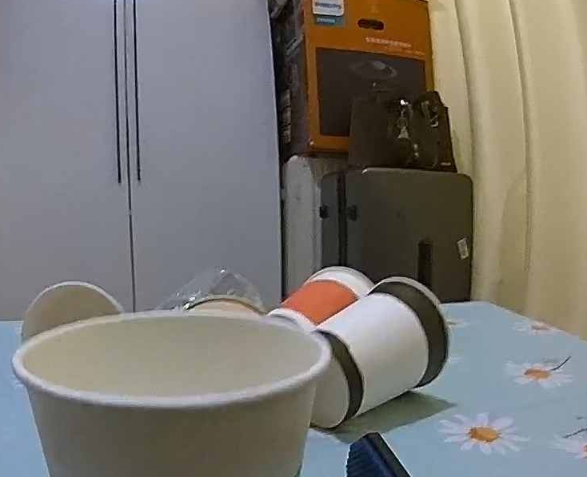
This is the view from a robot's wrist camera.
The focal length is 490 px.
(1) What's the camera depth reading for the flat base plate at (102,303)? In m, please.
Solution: I don't see the flat base plate anywhere in the frame.
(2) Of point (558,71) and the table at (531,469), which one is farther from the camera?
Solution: Point (558,71).
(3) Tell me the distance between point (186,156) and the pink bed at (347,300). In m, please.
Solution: I don't see any pink bed in this image.
